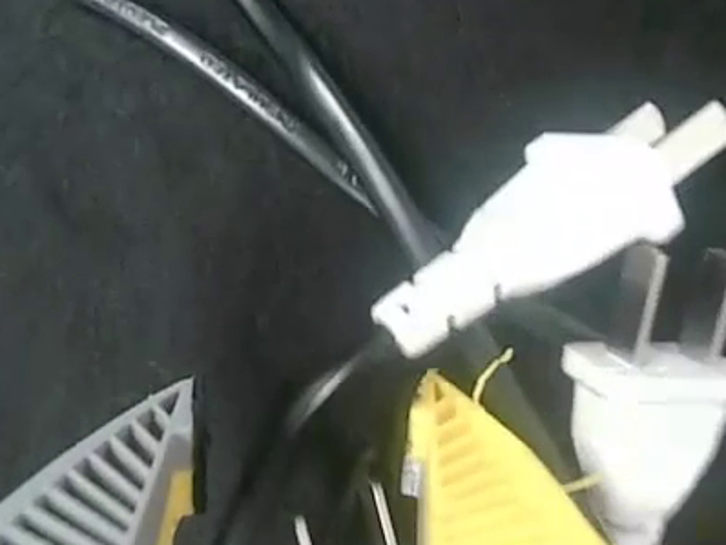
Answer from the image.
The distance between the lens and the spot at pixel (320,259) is 0.126 metres.
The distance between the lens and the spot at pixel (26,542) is 0.089 metres.
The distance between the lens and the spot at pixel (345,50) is 0.124 metres.
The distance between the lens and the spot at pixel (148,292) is 0.129 metres.
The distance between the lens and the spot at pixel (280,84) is 0.125 metres.
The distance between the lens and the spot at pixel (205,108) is 0.126 metres.
